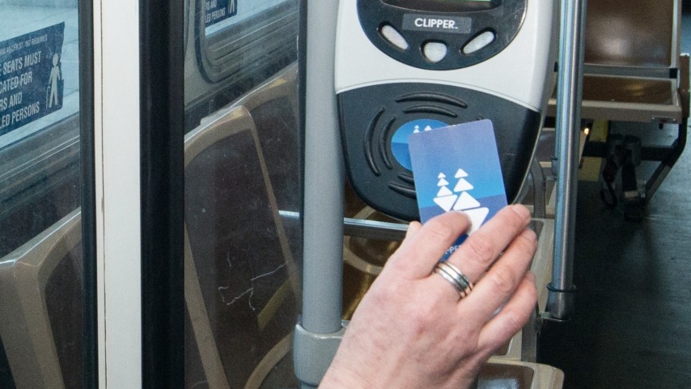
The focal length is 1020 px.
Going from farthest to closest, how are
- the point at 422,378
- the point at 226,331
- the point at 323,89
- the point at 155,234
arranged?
the point at 226,331 → the point at 155,234 → the point at 323,89 → the point at 422,378

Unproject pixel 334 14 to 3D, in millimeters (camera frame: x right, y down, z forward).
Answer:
(-10, -164, 926)

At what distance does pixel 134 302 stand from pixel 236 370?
1.39 ft

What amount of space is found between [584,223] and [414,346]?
146 inches

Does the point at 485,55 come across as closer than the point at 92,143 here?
Yes

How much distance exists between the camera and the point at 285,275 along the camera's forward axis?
1.63 meters

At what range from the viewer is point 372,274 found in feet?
7.50

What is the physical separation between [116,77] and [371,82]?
1.06 ft

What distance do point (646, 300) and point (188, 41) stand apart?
2.65m

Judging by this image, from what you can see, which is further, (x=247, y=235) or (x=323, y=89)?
(x=247, y=235)

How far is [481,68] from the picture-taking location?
810 millimetres

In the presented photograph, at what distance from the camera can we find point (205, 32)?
1489 mm

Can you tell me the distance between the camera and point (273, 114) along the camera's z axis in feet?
5.35

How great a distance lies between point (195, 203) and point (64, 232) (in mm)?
182

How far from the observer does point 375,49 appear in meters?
0.84

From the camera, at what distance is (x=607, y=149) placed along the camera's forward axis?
4.35m

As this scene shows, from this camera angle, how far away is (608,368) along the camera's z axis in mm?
3103

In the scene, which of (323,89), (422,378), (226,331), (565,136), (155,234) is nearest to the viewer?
(422,378)

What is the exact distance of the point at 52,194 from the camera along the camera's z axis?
1114mm

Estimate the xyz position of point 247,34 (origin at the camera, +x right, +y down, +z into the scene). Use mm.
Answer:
(-157, -258, 1643)

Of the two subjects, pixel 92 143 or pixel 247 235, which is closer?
pixel 92 143

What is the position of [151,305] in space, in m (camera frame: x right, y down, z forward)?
(-0.21, 0.12, 1.14)

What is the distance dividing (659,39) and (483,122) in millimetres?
3927
